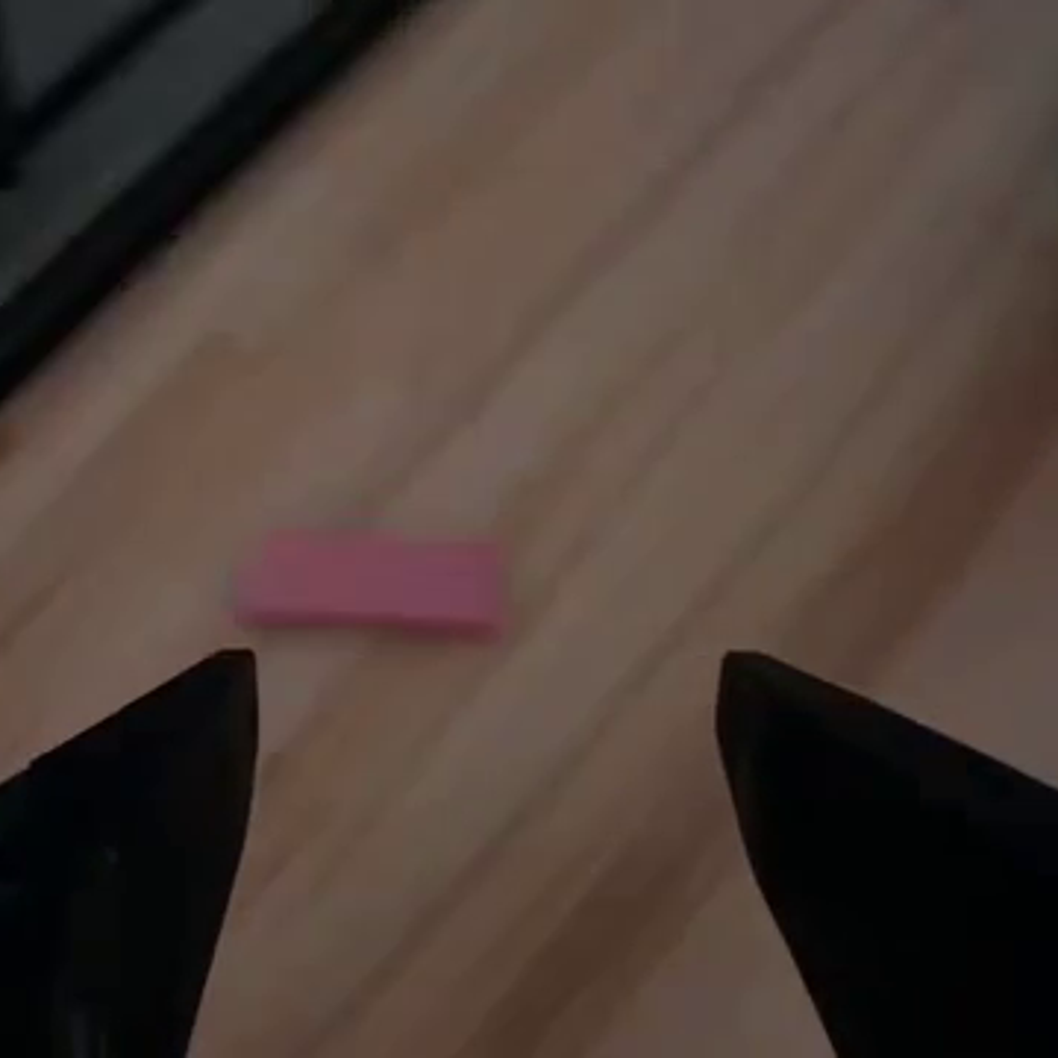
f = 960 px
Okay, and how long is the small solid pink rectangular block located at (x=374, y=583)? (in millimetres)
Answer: about 84 mm
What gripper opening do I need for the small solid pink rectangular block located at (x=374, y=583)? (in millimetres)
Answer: about 27 mm
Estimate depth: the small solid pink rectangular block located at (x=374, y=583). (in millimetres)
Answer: about 296 mm
